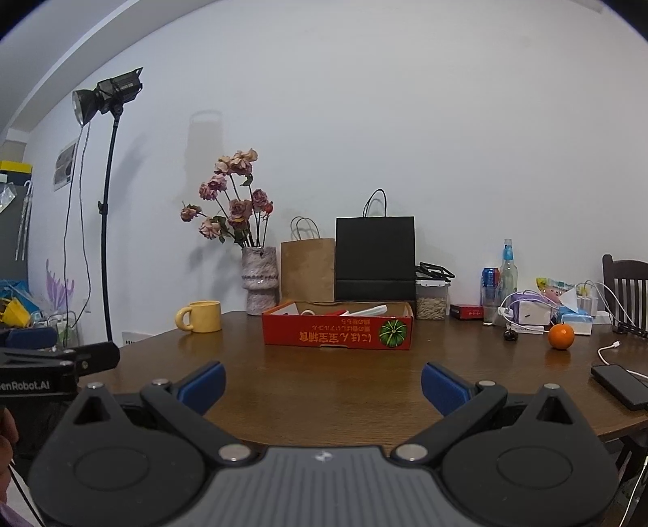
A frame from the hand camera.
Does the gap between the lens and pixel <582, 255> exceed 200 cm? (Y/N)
N.
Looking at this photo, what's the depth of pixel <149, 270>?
130.0 cm.
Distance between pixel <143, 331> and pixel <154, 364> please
103.0 cm.
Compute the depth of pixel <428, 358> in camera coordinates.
54.7 cm.
